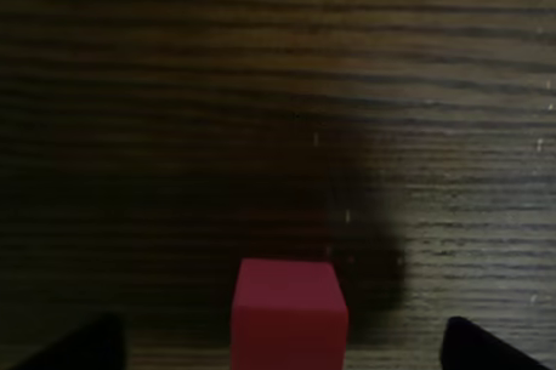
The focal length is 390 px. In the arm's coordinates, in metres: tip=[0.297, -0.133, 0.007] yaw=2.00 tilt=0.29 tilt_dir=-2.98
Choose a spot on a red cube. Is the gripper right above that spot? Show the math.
Red cube: pixel (289, 316)
Spot straight below the gripper: (280, 340)
Gap right in the picture ≈ 0.002 m
Gap up in the picture ≈ 0.010 m
Picture right, in the arm's axes = (cos(yaw), sin(yaw)) = (cos(2.00), sin(2.00)) = (-0.416, 0.909)
Picture up, in the arm's axes = (-sin(yaw), cos(yaw)) = (-0.909, -0.416)
Move = gap right * picture right + gap up * picture up = 0.002 * (-0.416, 0.909) + 0.010 * (-0.909, -0.416) = (-0.010, -0.002) m
New position = tip + move = (0.297, -0.133) + (-0.010, -0.002) = (0.287, -0.135) m
Distance to move = sqrt((-0.010)^2 + (-0.002)^2) = 0.010 m
Lined up (within 0.02 m)? 0.010 < 0.02, so yes
